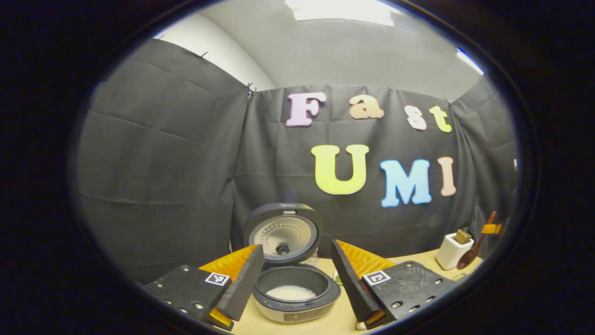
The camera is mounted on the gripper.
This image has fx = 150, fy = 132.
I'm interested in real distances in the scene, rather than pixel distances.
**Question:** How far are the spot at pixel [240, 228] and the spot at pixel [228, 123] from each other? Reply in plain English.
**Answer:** Just about 0.837 m.

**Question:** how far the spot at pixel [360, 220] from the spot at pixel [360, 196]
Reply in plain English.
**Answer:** Approximately 0.161 m.

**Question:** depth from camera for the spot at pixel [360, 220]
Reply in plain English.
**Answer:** The spot at pixel [360, 220] sits about 0.750 m away.

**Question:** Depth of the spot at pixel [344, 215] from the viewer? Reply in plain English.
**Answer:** I'd say 0.776 m.

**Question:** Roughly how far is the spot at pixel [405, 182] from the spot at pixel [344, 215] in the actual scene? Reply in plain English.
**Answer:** Roughly 0.439 m.

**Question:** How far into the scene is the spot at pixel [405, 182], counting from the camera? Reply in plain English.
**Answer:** Its depth is about 0.719 m.

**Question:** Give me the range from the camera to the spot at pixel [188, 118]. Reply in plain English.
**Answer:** Looks like 0.639 m.

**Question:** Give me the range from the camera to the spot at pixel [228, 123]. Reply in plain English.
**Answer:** 0.952 m.

